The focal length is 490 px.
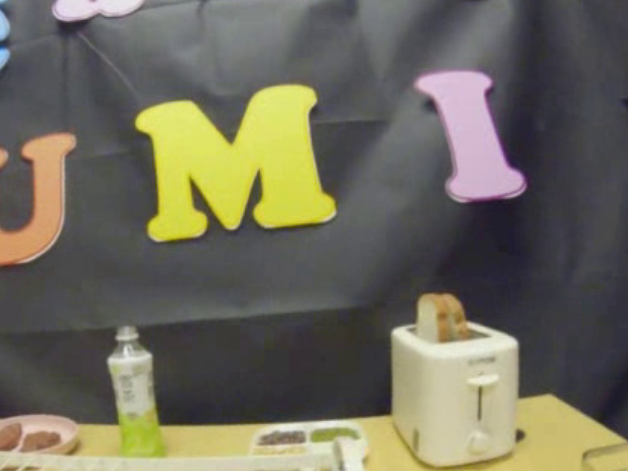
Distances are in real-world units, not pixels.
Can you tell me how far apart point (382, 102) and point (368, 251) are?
34.0cm

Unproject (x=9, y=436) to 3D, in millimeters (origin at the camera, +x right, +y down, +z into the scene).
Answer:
(-464, 355, 593)

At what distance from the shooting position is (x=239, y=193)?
35.55 inches

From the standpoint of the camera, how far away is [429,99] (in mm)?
937

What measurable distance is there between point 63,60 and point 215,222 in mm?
571

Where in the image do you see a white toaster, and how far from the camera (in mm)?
(452,392), 517 mm

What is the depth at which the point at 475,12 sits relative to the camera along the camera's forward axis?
96.1 cm

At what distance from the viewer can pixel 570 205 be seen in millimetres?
911

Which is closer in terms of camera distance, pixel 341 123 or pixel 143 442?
pixel 143 442

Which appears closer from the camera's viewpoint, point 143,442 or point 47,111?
point 143,442

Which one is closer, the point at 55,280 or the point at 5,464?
the point at 5,464

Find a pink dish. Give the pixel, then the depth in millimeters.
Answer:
[28, 427], 652 millimeters

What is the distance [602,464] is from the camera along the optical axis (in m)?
0.422

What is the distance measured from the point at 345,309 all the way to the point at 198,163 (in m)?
0.415

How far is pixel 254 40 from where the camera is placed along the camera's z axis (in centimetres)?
94.8

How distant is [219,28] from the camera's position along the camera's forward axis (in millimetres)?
951

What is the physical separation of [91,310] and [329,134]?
0.602 metres

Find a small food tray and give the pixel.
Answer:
(309, 438)

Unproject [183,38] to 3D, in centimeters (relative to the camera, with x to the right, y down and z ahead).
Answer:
(-25.0, -49.3, 94.6)

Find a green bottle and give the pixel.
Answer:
(134,397)

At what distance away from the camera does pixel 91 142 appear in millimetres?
909
